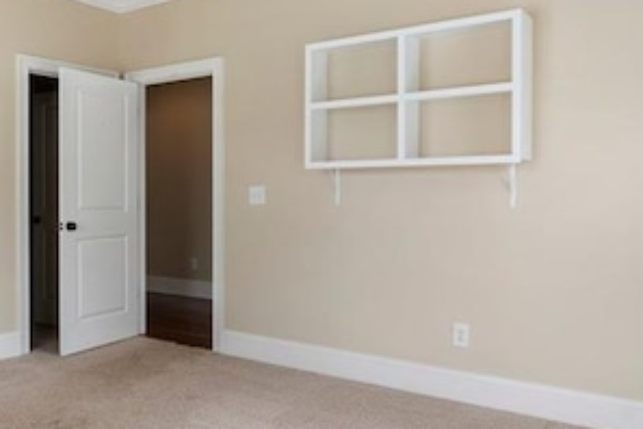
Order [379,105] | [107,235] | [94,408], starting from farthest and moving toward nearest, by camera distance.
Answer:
1. [107,235]
2. [379,105]
3. [94,408]

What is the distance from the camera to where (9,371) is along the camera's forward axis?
381cm

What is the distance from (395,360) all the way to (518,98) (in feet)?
5.25

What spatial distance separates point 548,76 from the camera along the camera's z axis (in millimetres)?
3407

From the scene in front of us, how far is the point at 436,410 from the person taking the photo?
139 inches

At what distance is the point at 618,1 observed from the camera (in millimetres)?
3248

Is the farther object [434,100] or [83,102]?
[83,102]

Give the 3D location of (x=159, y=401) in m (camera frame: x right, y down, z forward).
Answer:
(-0.89, 1.01, 3.43)

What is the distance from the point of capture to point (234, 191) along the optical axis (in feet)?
14.5

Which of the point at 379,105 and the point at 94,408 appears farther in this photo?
the point at 379,105

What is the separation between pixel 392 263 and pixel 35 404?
2.12m

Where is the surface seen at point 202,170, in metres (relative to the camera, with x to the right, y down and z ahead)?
(-1.31, -0.48, 6.90)

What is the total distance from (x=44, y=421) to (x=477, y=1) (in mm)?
3101

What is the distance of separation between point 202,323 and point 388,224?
93.0 inches

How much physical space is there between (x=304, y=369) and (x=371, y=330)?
0.54 metres

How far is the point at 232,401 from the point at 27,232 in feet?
6.30

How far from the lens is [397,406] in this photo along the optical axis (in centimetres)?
356

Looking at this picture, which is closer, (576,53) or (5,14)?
(576,53)

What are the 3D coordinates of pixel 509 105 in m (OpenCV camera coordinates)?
(0.94, -0.57, 3.50)

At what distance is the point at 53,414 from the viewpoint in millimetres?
3136

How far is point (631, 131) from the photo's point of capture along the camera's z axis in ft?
10.6

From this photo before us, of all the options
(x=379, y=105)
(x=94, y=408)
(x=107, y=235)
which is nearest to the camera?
(x=94, y=408)

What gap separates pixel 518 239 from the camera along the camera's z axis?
11.5 feet
